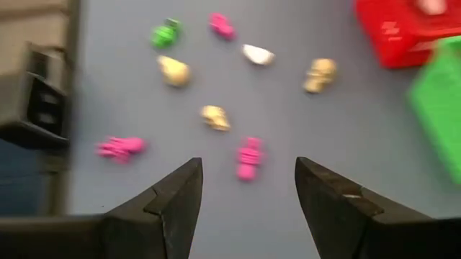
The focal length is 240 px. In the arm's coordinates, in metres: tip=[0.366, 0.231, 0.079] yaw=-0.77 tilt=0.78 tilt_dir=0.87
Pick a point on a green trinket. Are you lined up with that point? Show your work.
Green trinket: pixel (165, 34)
Where the gripper would land if lowered straight down: (249, 196)
Error right in the picture: about -0.080 m
Error up in the picture: about 0.158 m
Picture right, in the arm's axes = (cos(yaw), sin(yaw)) = (cos(-0.77), sin(-0.77)) = (0.718, -0.696)
Picture up, in the arm's axes = (-sin(yaw), cos(yaw)) = (0.696, 0.718)
Move = error right * picture right + error up * picture up = -0.080 * (0.718, -0.696) + 0.158 * (0.696, 0.718) = (0.053, 0.169) m
Goal = tip + move = (0.366, 0.231) + (0.053, 0.169) = (0.419, 0.400) m
Length of the move = sqrt(0.053^2 + 0.169^2) = 0.177 m
Lined up (within 0.02 m)? 0.177 >= 0.02, so no
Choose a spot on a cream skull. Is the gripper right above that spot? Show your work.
Cream skull: pixel (215, 117)
Where the gripper would land if lowered straight down: (249, 196)
Error right in the picture: about -0.026 m
Error up in the picture: about 0.063 m
Picture right, in the arm's axes = (cos(yaw), sin(yaw)) = (cos(-0.77), sin(-0.77)) = (0.718, -0.696)
Picture up, in the arm's axes = (-sin(yaw), cos(yaw)) = (0.696, 0.718)
Move = error right * picture right + error up * picture up = -0.026 * (0.718, -0.696) + 0.063 * (0.696, 0.718) = (0.025, 0.063) m
Goal = tip + move = (0.366, 0.231) + (0.025, 0.063) = (0.391, 0.294) m
Length of the move = sqrt(0.025^2 + 0.063^2) = 0.068 m
Lined up (within 0.02 m)? 0.068 >= 0.02, so no
